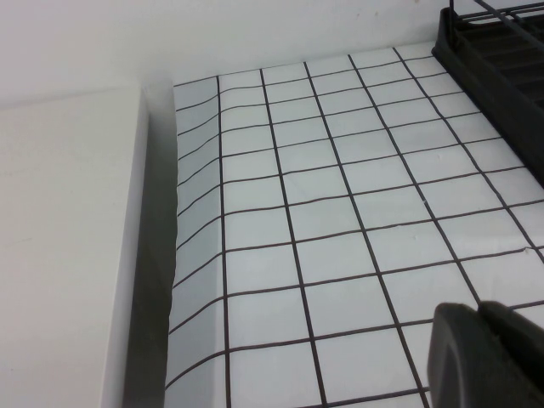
Along the camera's viewing axis, the gridded table @ (340, 195) is 0.397 m out.
Along the camera's viewing axis, the surface at (82, 61) is 0.564 m out.
Along the camera's viewing axis, the white raised block @ (69, 256) is 0.377 m out.
Along the camera's viewing axis, the surface at (195, 203) is 0.418 m out.
Along the camera's viewing axis, the surface at (8, 303) is 0.347 m out.
Along the camera's viewing axis, the surface at (235, 18) is 0.556 m out.
